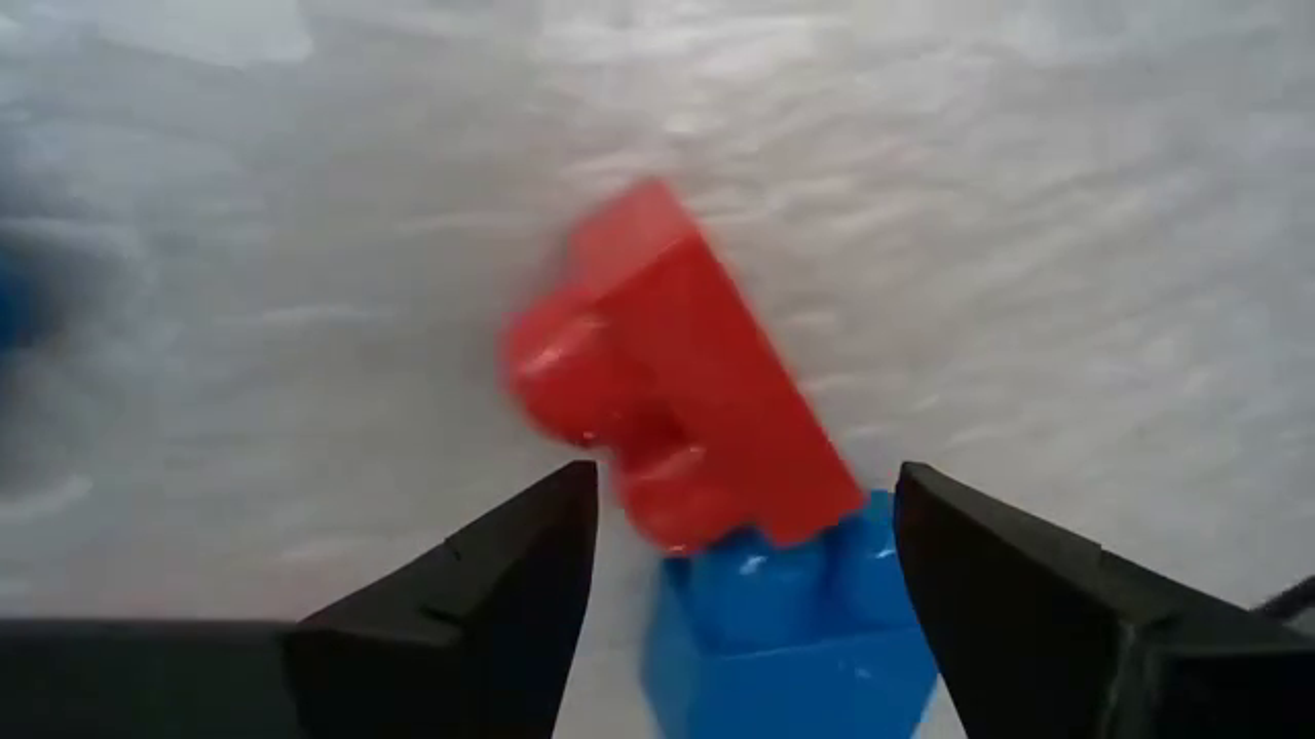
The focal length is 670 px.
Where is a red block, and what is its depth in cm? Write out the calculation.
Position in the image: (650, 378)
Endpoints: (589, 446), (763, 337)
Apparent size = √((763 − 589)² + (446 − 337)²) = 205 px
True size ≈ 3.4 cm
Distance from the camera = focal length × true size / apparent size = 670 × 3.4 / 205 = 11.1 cm
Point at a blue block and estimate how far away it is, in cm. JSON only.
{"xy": [787, 655], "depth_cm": 13.2}
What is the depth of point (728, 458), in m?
0.111
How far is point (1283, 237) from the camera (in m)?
0.173
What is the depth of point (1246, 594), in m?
0.262
